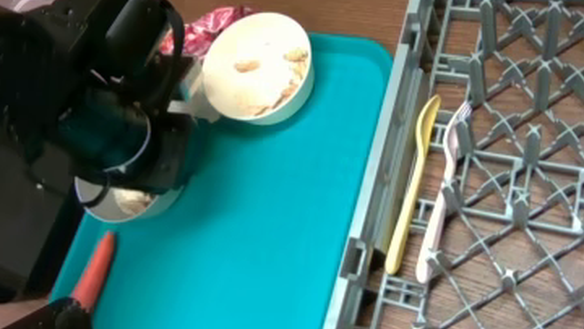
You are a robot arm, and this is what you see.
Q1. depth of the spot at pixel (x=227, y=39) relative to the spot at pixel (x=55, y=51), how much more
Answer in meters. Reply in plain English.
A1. 0.231 m behind.

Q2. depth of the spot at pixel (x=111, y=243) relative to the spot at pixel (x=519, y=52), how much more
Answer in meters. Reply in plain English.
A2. 0.104 m behind.

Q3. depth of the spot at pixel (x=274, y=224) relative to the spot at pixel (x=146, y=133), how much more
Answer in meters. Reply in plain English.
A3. 0.093 m behind.

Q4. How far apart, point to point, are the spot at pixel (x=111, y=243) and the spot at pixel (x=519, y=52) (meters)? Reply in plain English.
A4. The distance is about 0.454 m.

